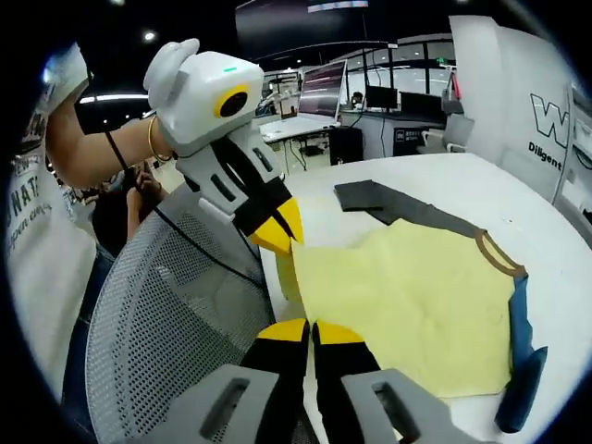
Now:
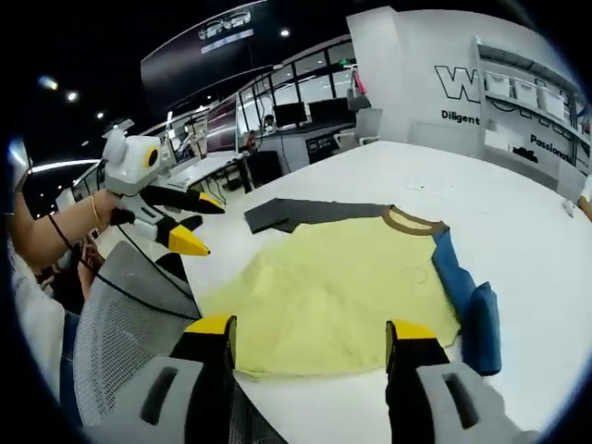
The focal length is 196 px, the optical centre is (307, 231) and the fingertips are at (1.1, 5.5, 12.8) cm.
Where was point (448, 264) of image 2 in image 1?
[519, 313]
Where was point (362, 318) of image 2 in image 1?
[439, 342]
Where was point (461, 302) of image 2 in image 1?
[520, 356]
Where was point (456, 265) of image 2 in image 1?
[525, 318]
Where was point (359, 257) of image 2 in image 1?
[451, 277]
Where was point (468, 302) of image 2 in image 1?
[526, 359]
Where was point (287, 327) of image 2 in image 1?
[369, 331]
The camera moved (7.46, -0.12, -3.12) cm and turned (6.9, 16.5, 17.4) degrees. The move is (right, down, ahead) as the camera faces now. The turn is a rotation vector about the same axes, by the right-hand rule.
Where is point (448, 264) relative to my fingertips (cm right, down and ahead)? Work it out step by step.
In image 1: (519, 313)
Lens distortion: too large to triangulate
Depth by eye ≈ 24.4 cm
Right of the camera ≈ 21.9 cm
Down from the camera ≈ 5.1 cm
Offset = (right, down, depth) - fingertips = (21.9, 5.1, 24.4) - (1.1, 5.5, 12.8) = (20.8, -0.4, 11.6) cm
Between the fingers? no
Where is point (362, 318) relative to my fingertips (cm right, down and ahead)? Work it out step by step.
In image 1: (439, 342)
Lens distortion: too large to triangulate
Depth by eye ≈ 21.8 cm
Right of the camera ≈ 6.8 cm
Down from the camera ≈ 10.8 cm
Offset = (right, down, depth) - fingertips = (6.8, 10.8, 21.8) - (1.1, 5.5, 12.8) = (5.7, 5.3, 9.0) cm
Between the fingers? no
